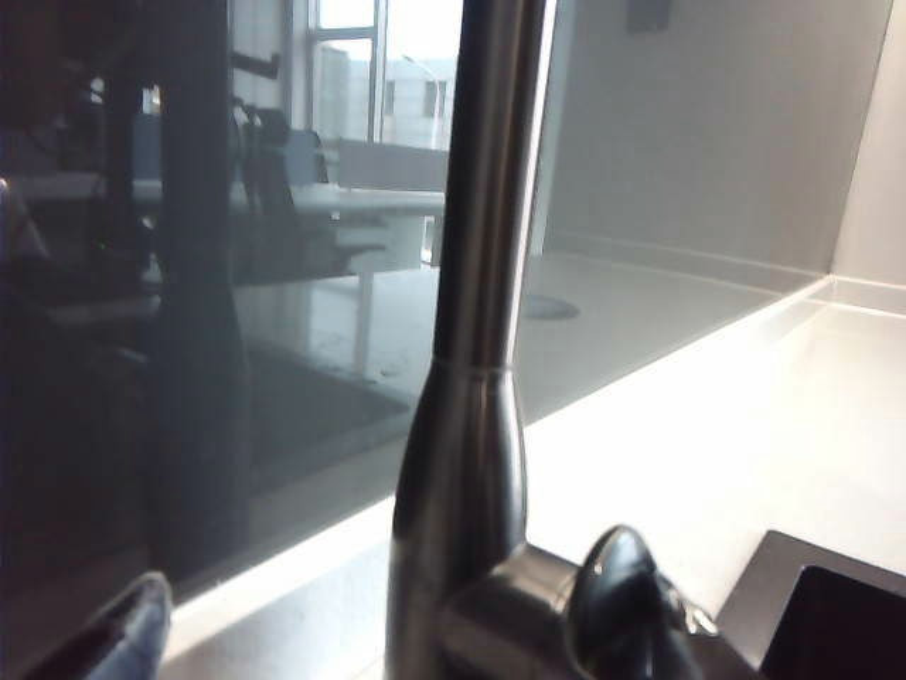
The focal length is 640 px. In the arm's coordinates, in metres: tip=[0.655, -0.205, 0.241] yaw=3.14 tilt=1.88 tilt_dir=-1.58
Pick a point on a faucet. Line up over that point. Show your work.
Faucet: at (474, 356)
Going straight down, the gripper lands: below the image
Gap right in the image ≈ 0.012 m
Gap up in the image ≈ 0.086 m
Image right, in the arm's axes = (cos(yaw), sin(yaw)) = (cos(3.14), sin(3.14)) = (-1.000, 0.002)
Image up, in the arm's axes = (-sin(yaw), cos(yaw)) = (-0.002, -1.000)
Move = gap right × image right + gap up × image up = 0.012 × (-1.000, 0.002) + 0.086 × (-0.002, -1.000) = (-0.012, -0.086) m
New position = tip + move = (0.655, -0.205) + (-0.012, -0.086) = (0.643, -0.291) m
Length of the move = √((-0.012)² + (-0.086)²) = 0.087 m
Lined up to begin with (within 0.02 m)? 0.087 ≥ 0.02, so no
